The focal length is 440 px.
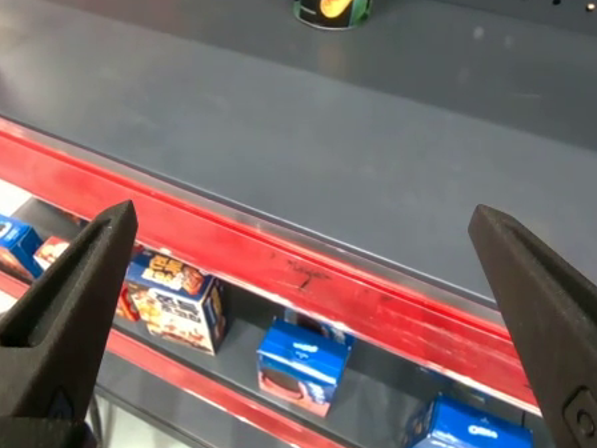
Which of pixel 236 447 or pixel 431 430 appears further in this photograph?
pixel 236 447

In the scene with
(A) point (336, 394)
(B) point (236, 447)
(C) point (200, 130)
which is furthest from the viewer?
(B) point (236, 447)

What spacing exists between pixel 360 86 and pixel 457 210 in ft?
0.41

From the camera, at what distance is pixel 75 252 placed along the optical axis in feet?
0.31

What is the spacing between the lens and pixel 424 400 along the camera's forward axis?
0.58m

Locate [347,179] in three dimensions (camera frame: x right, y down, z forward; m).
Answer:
(0.030, -0.028, 0.271)

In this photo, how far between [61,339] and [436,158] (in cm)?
25.5

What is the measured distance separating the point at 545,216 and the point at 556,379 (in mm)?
197

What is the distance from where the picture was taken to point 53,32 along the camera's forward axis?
34.9 cm

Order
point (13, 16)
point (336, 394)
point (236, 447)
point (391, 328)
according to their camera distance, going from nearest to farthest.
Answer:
point (391, 328) → point (13, 16) → point (336, 394) → point (236, 447)

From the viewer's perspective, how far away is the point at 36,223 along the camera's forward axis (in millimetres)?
680

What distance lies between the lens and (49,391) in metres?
0.07

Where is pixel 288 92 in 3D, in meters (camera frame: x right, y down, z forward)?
(-0.008, -0.096, 0.319)

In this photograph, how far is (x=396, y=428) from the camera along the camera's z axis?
56.2cm

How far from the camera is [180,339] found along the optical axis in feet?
1.97

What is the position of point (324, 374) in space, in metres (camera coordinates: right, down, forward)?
(0.028, 0.165, 0.481)

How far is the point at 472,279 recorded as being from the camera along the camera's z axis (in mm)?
232

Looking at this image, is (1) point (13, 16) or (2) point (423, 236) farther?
(1) point (13, 16)

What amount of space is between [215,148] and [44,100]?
0.13 meters

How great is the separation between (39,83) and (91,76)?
0.04m

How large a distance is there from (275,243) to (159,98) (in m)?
0.15

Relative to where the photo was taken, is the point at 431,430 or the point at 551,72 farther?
the point at 431,430

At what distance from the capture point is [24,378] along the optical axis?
0.07 m
